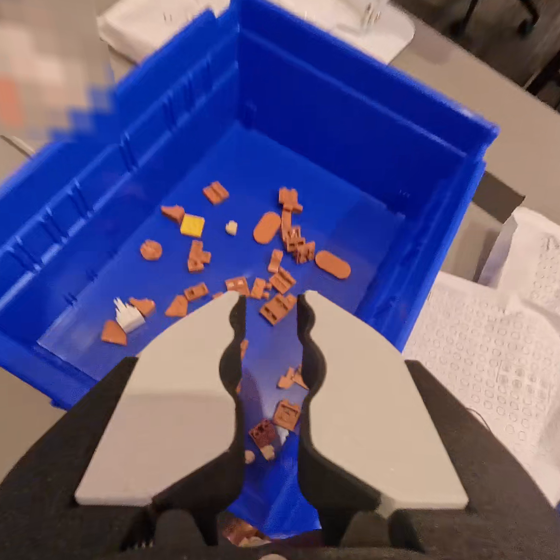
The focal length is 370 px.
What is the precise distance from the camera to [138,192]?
28.1cm

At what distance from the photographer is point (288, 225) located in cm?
32.3

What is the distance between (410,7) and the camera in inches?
77.96

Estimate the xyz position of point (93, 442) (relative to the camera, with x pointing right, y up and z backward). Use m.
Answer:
(-0.036, -0.032, -0.068)

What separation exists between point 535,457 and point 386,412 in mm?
253

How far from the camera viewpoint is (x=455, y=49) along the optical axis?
47.7 cm

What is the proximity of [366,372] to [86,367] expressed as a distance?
0.23 metres

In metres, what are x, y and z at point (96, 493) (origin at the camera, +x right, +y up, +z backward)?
(-0.031, -0.037, -0.059)

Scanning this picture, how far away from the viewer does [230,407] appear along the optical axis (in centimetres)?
7.7

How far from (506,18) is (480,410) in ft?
8.21

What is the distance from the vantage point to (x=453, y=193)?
0.27 meters

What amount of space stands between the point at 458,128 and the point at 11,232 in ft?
0.95

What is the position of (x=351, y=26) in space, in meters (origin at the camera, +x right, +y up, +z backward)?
(0.079, 0.273, -0.450)

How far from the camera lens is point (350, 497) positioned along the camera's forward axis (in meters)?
0.06

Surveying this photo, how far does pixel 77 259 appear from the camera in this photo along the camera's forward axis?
0.823 feet

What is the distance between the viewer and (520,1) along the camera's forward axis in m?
2.16
